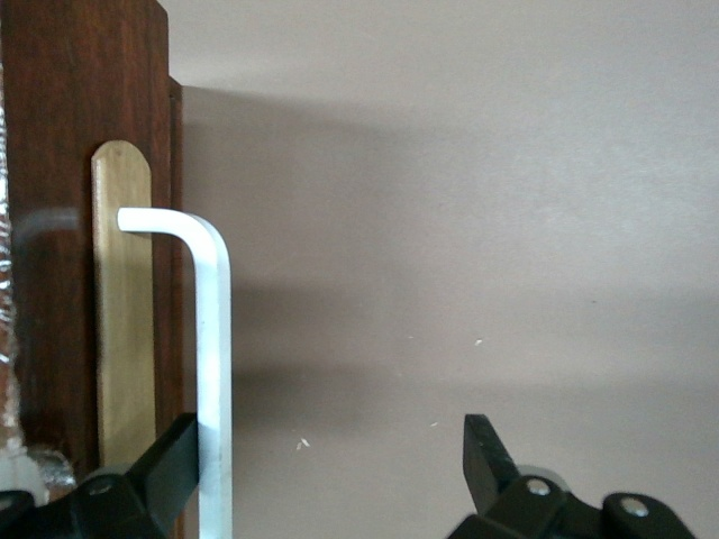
1. how do i move the hand so it points straight at the white handle, left/right and up/down
Answer in millimetres. Roughly is fine.
Relative to where the gripper currently aims, the white handle lies 40 millimeters to the left and 75 millimeters up.
